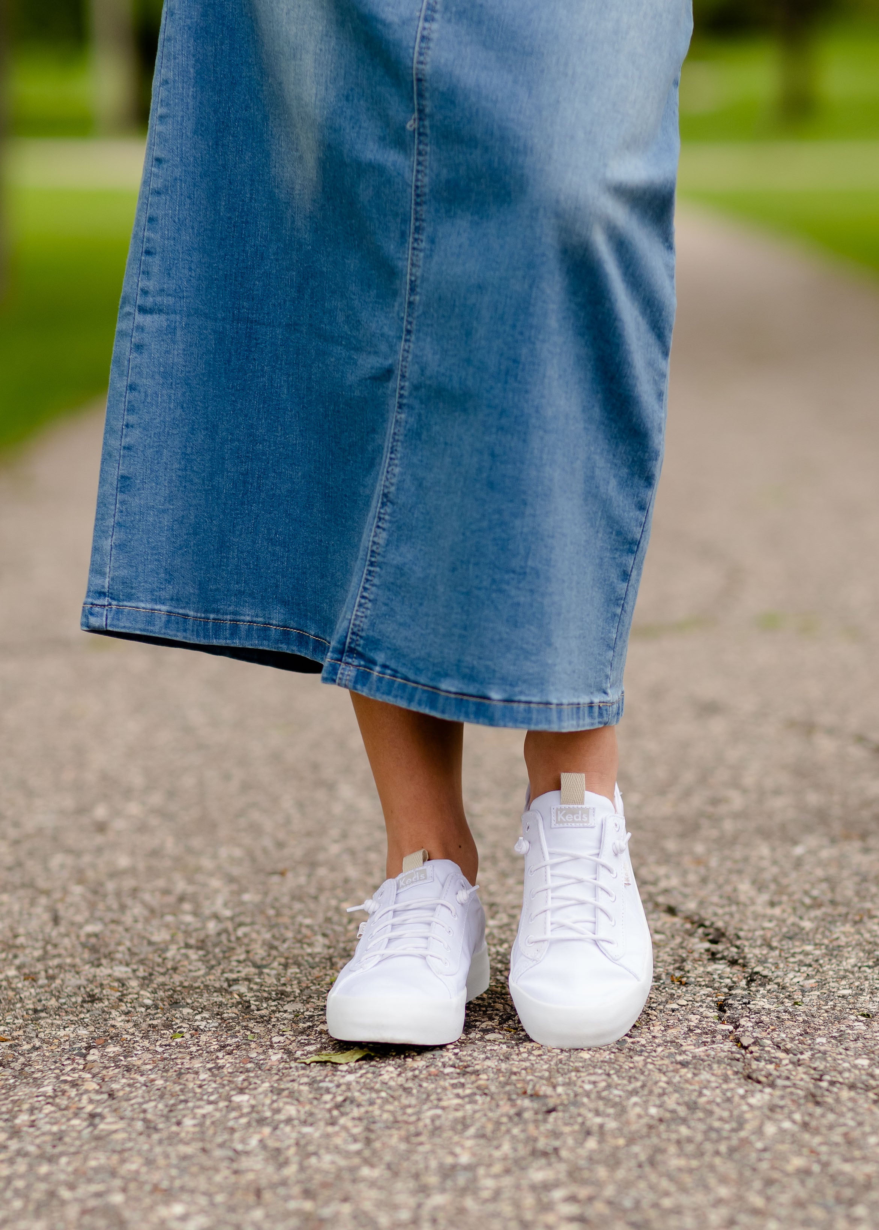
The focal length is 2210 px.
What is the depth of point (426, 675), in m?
1.49
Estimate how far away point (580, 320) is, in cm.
146.4
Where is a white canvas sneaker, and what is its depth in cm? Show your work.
Position in the image: (579, 921)
Opposite edges: (574, 774), (584, 1044)
Size in pixels = sqrt((584 - 574)^2 + (1044 - 774)^2) = 270 px
Actual size ≈ 19.0 cm
Distance = focal length * actual size / size in pixels = 2210 * 19.0 / 270 = 155.5 cm
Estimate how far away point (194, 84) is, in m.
1.56
